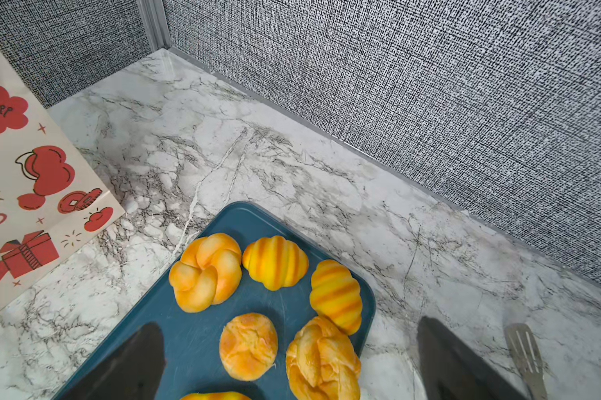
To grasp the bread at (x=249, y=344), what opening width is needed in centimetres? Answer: 6.7 cm.
